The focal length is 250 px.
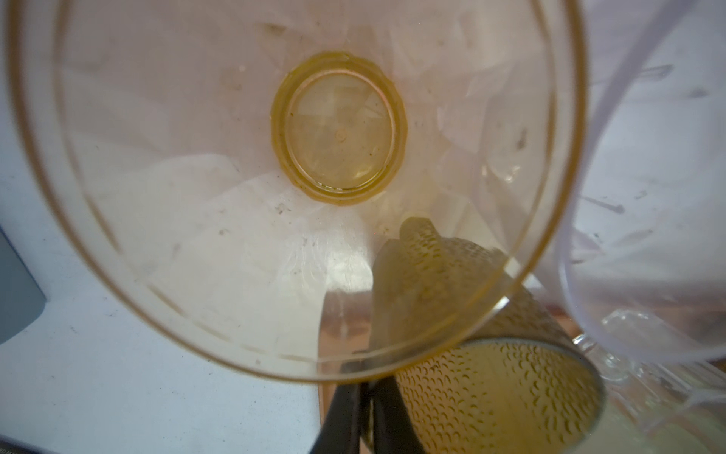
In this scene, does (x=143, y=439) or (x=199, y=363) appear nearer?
(x=199, y=363)

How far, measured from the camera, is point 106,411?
7.11 inches

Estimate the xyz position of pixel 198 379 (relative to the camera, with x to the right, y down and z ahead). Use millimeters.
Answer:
(-115, 101, 175)

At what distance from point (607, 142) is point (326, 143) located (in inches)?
5.67

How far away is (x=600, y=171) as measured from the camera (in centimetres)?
13.6

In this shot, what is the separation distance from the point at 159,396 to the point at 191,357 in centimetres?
4.5

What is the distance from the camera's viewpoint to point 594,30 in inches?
4.42

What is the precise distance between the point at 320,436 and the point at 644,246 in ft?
0.681

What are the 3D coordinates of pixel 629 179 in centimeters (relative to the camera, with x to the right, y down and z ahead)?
(14.5, -2.2, 13.9)

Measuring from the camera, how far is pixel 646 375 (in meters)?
0.139

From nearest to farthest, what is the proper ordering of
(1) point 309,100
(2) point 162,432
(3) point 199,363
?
1. (1) point 309,100
2. (3) point 199,363
3. (2) point 162,432

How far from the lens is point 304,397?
0.187m

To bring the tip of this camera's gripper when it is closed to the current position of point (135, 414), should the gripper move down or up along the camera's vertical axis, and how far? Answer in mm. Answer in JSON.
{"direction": "down", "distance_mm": 78}

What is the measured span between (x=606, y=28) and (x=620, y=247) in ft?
0.374

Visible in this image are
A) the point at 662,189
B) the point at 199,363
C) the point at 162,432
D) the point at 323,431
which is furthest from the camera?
the point at 162,432

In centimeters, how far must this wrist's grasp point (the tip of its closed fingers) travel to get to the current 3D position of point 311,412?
13.6

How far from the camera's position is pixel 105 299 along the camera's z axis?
0.487 feet

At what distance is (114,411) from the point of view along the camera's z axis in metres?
0.181

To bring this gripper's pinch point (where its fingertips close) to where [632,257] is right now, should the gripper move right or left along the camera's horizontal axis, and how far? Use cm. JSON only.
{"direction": "right", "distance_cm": 16.7}

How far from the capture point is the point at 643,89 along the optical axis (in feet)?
0.402

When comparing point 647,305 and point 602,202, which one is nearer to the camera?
point 602,202

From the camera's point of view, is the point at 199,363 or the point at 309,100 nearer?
the point at 309,100

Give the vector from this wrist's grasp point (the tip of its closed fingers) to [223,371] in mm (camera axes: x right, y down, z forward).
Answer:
(-96, 44, 79)

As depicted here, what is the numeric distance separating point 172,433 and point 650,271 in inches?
13.88

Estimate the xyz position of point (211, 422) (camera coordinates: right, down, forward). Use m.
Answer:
(-0.116, 0.141, 0.191)

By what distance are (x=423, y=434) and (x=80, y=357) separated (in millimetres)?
214

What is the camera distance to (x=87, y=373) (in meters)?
0.167
